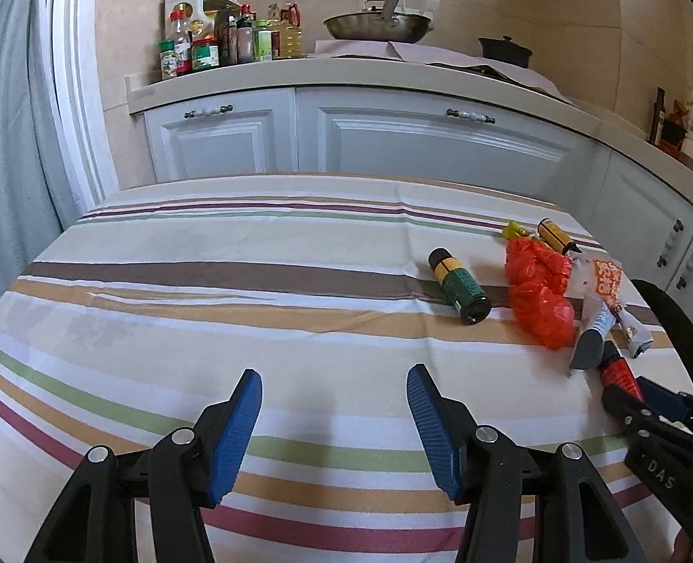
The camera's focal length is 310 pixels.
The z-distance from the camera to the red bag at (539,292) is 19.0 cm.
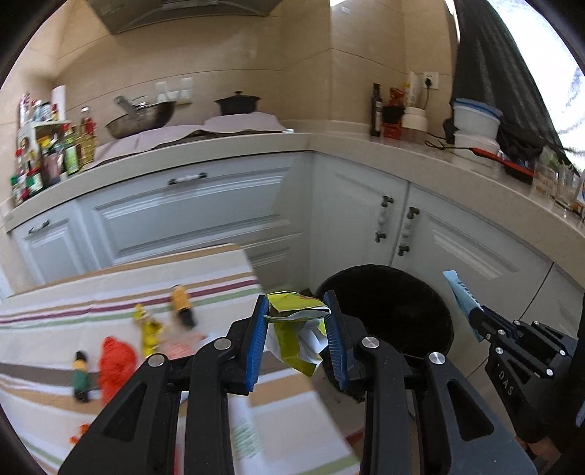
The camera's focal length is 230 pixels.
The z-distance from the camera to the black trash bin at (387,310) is 47.8 cm.
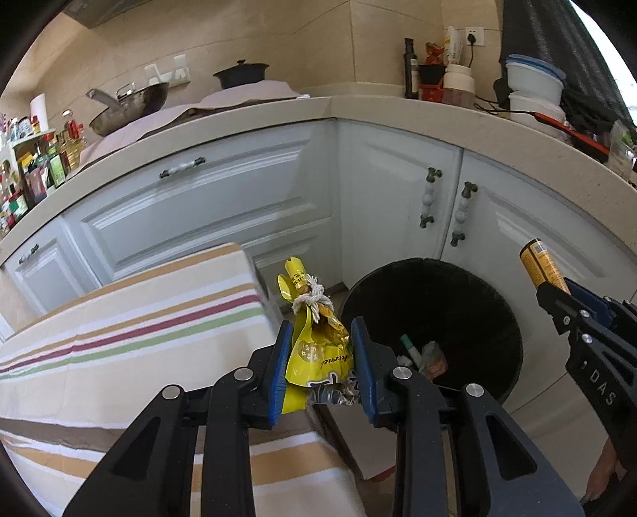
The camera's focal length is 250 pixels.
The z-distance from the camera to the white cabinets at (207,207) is 57.3 cm.
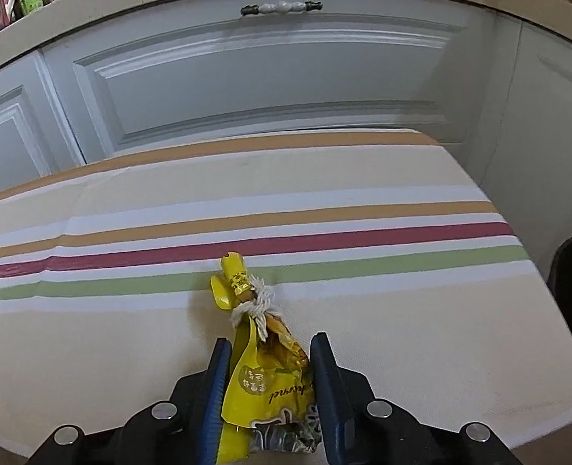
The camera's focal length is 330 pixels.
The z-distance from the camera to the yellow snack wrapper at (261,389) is 9.5 cm.
